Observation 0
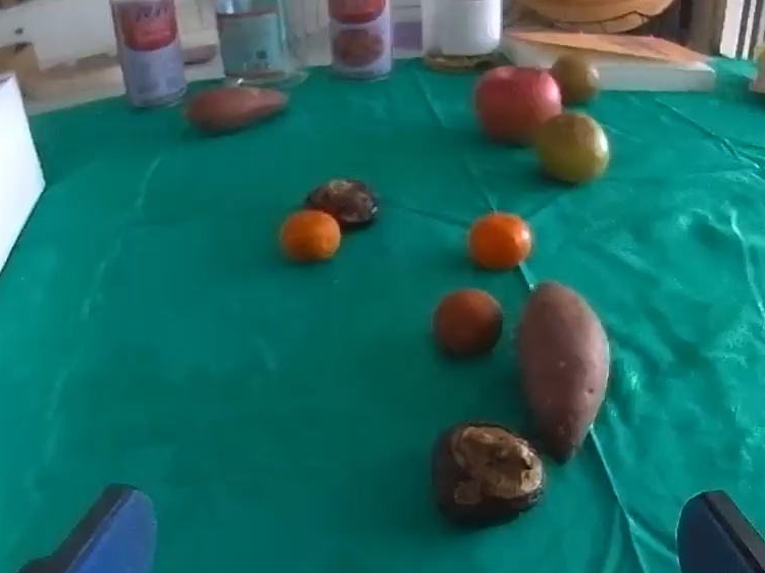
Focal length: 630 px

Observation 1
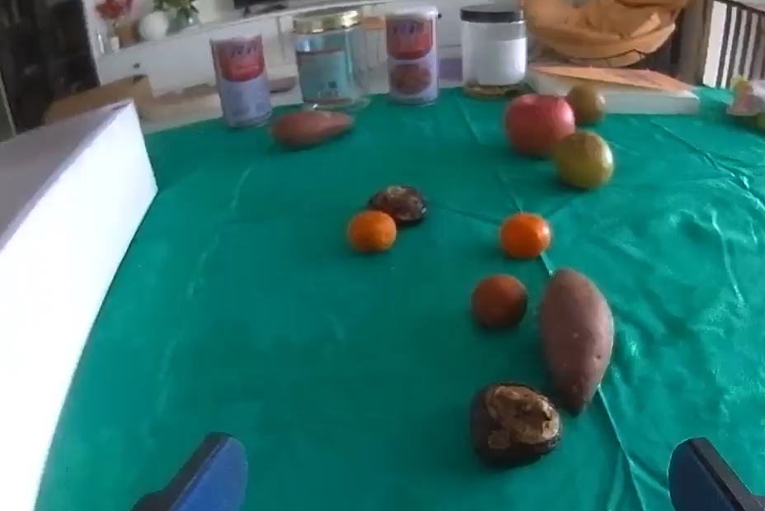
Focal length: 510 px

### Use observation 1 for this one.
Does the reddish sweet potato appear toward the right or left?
Right.

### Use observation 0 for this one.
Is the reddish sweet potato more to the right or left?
Right.

